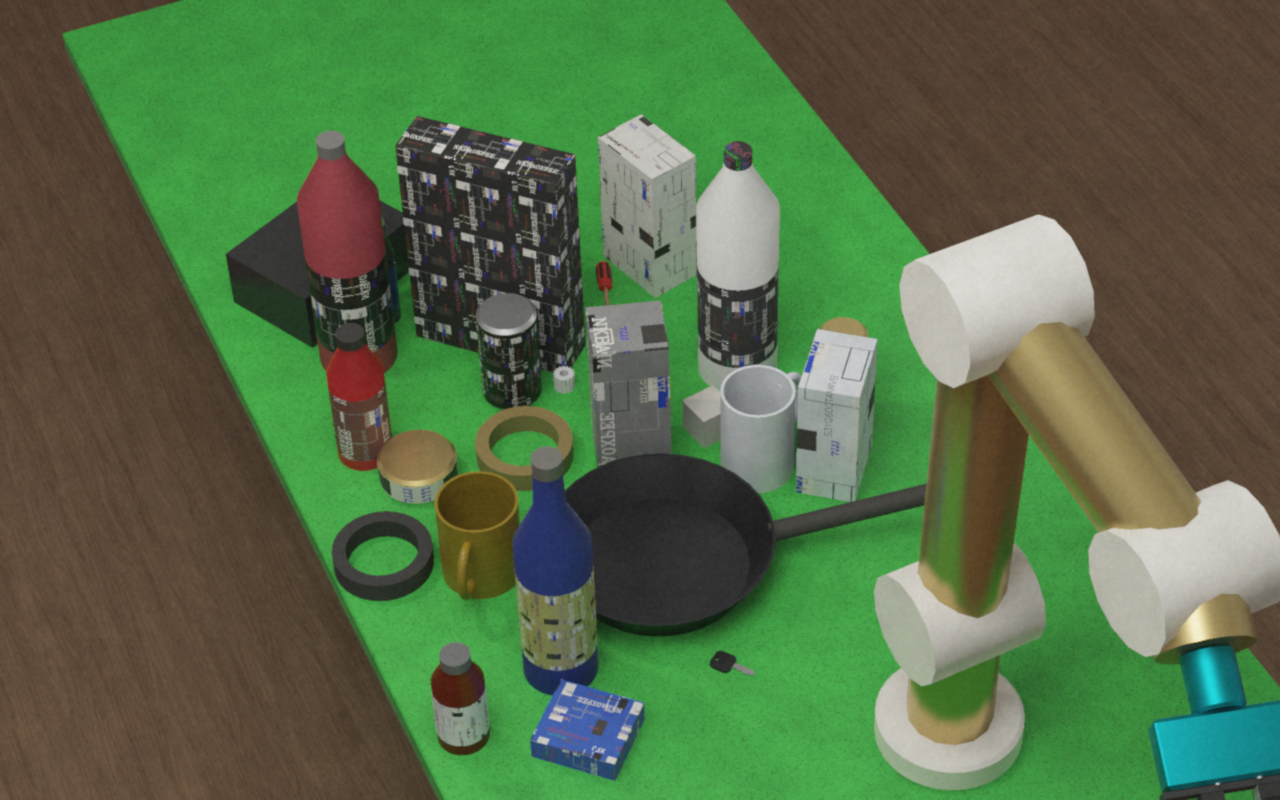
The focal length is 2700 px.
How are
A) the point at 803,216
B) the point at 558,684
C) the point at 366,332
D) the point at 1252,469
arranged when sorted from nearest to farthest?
the point at 558,684
the point at 366,332
the point at 803,216
the point at 1252,469

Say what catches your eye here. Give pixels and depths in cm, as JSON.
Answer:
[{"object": "box", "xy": [587, 730], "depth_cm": 261.9}, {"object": "key", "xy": [727, 663], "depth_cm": 270.7}]

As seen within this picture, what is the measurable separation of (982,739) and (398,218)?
952 mm

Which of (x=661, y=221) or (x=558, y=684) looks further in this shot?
(x=661, y=221)

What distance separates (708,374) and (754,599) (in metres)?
0.319

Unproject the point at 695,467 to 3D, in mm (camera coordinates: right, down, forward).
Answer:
(59, 71, 2854)

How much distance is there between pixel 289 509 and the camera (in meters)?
4.012

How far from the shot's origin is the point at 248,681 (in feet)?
12.395

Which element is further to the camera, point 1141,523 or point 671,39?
point 671,39

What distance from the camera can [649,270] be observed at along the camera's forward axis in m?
3.079

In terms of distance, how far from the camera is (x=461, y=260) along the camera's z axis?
294.8cm

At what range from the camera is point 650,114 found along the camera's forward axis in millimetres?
3341

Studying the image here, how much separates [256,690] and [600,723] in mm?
1248

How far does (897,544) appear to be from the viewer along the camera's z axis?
2.820 m

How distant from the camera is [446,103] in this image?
3366 millimetres

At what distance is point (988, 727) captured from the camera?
8.520 feet

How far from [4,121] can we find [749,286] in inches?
87.24

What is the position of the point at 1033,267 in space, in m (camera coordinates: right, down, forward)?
(0.318, -0.107, 2.179)
